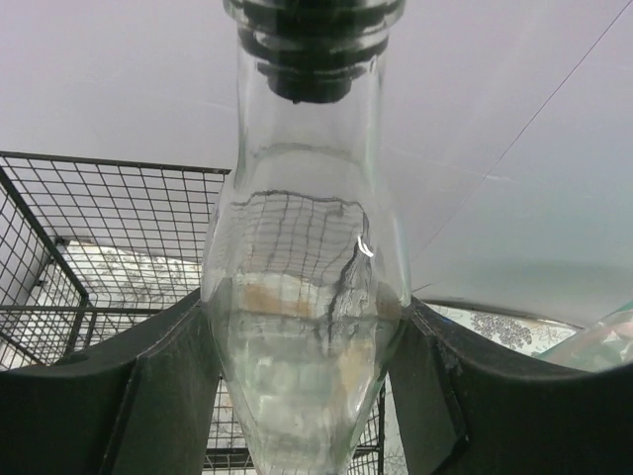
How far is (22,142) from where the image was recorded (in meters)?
0.343

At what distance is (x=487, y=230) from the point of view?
352mm

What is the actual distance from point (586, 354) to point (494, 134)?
15.1cm

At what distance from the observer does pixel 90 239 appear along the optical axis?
44.9 centimetres

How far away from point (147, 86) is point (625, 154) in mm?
345

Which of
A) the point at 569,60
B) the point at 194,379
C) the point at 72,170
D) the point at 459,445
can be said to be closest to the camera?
the point at 459,445

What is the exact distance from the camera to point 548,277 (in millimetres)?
413

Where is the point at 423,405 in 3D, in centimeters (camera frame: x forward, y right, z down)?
(8.6, 2.6, 3.7)

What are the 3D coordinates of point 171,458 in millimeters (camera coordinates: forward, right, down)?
(81, -29, 46)

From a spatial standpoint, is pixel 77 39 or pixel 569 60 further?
pixel 77 39

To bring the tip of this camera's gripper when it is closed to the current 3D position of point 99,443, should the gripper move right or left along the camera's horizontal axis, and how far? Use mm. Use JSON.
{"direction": "left", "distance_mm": 30}

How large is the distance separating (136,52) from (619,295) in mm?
540

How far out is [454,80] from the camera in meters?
0.244

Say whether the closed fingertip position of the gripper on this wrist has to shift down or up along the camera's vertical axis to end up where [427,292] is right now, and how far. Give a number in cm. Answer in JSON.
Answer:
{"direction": "down", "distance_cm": 4.5}

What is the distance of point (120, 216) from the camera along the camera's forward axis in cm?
39.7

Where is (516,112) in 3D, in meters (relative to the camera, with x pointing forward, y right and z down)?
(0.254, 0.138, -0.085)

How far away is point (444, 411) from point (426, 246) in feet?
1.079

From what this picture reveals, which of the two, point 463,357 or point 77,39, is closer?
point 463,357

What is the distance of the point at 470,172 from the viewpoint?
29.8cm

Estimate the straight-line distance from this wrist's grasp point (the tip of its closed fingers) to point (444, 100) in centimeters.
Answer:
17.8

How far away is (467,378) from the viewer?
0.209 ft

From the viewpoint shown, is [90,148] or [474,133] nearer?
[474,133]

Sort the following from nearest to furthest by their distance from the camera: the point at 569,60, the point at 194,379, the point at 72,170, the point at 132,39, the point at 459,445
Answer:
the point at 459,445 → the point at 194,379 → the point at 569,60 → the point at 132,39 → the point at 72,170

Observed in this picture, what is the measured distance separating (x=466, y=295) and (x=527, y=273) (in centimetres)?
8.3

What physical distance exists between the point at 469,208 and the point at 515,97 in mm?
105

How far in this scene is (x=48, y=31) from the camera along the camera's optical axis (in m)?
0.253

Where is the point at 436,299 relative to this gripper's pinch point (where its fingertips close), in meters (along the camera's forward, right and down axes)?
(0.344, 0.164, 0.056)
